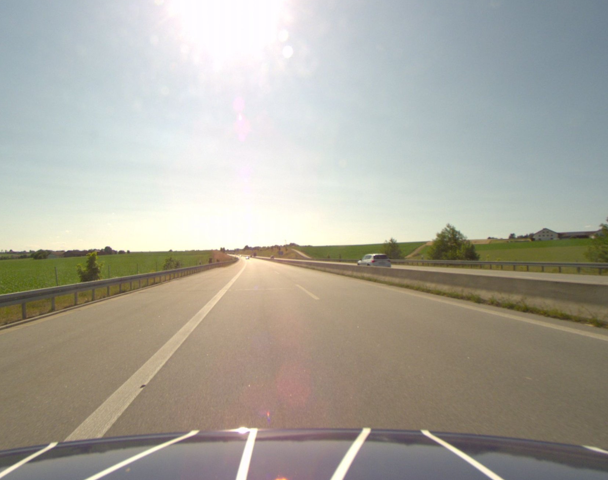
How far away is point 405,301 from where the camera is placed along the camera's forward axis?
465 inches

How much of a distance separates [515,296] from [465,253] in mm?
35312

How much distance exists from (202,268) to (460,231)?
33.4m

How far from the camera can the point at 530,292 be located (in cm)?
927

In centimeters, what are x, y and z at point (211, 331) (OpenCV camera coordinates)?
(-213, 207, 715)

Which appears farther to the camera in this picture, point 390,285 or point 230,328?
point 390,285

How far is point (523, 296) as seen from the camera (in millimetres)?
9527

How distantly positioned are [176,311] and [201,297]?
12.3 ft

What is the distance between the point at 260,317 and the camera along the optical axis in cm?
881

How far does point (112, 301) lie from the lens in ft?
42.2

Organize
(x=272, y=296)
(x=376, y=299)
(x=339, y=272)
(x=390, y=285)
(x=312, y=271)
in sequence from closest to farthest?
(x=376, y=299) → (x=272, y=296) → (x=390, y=285) → (x=339, y=272) → (x=312, y=271)

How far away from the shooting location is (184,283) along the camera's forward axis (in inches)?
837

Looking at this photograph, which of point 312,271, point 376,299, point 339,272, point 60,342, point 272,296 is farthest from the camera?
point 312,271

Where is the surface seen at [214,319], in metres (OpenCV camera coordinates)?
(-2.46, 2.14, 8.57)

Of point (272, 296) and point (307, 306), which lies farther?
point (272, 296)

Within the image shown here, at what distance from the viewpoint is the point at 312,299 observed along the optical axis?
1248cm

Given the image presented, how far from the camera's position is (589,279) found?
67.9 feet

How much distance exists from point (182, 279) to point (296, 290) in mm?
12973

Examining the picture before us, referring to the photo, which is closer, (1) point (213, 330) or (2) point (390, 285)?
(1) point (213, 330)

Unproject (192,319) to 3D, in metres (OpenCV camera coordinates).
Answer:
(-3.05, 2.15, 8.54)

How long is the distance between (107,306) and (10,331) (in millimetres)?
3910

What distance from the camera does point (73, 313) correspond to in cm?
992

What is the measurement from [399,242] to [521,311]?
5553cm
